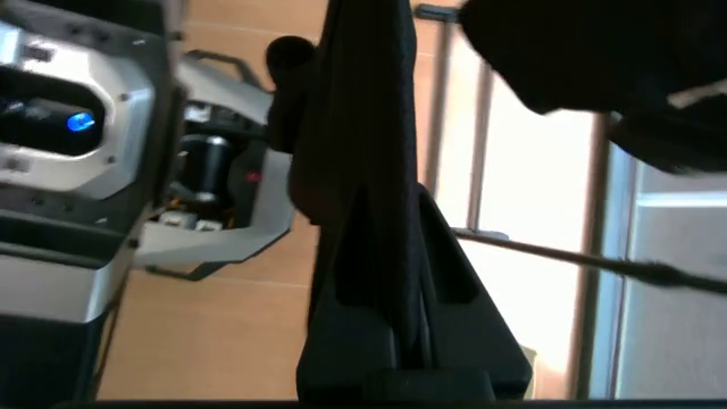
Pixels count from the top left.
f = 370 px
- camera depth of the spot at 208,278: 1.22 m
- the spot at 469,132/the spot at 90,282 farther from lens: The spot at 469,132
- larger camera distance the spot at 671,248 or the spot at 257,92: The spot at 671,248
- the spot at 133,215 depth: 0.36 m
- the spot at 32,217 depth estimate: 0.34 m
